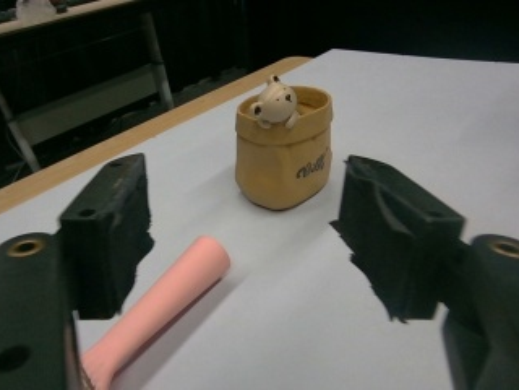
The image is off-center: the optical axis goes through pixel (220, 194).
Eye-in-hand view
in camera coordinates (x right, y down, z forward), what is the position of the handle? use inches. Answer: [-1.4, 2.5, 7.9]
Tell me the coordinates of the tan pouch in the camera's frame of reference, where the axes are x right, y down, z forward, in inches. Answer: [1.9, -1.3, 10.2]
